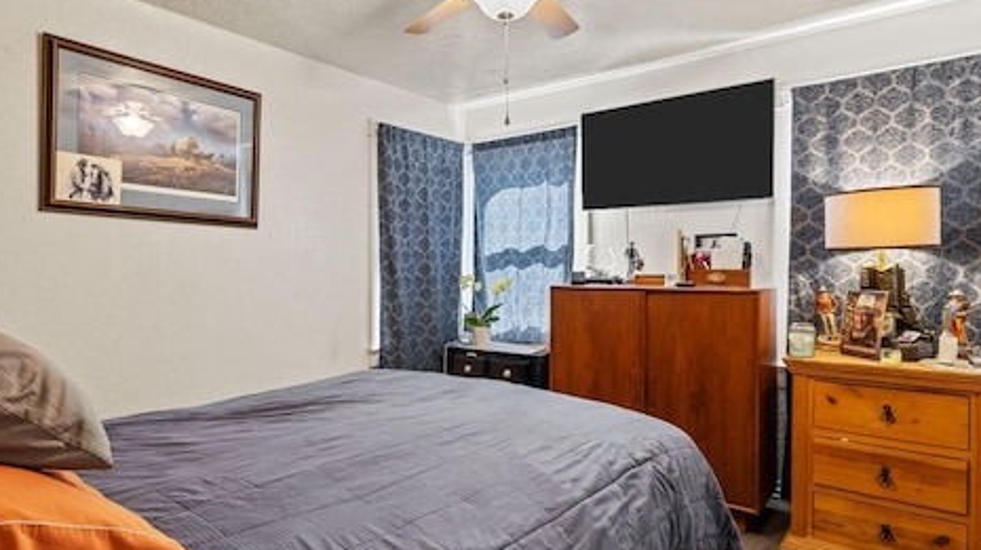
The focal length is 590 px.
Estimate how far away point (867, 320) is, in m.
2.777
